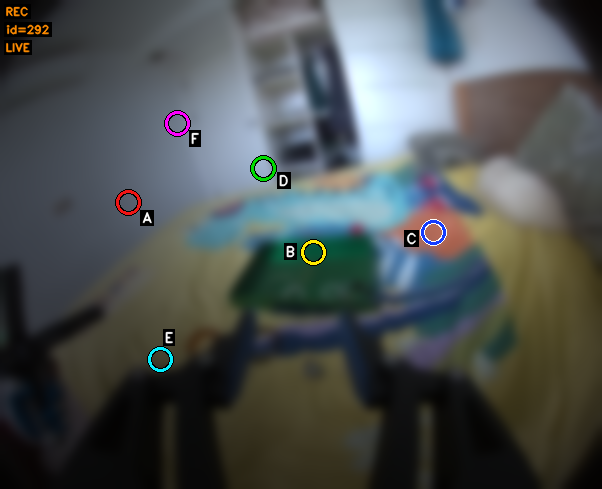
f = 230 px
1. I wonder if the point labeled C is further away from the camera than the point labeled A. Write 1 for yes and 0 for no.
0
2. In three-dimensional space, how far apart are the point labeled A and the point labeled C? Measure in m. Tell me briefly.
Just about 2.193 metres.
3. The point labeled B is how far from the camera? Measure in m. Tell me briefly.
The depth is 0.599 metres.
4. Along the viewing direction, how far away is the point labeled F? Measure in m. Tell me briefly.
Somewhere near 2.091 metres.
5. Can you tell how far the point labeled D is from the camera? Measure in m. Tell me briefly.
Close to 2.345 metres.
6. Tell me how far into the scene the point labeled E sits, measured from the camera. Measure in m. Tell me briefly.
Roughly 0.392 metres.
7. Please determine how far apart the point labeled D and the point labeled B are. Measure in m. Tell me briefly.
It's about 2.010 metres.
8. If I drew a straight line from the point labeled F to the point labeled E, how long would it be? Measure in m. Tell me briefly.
~2.649 metres
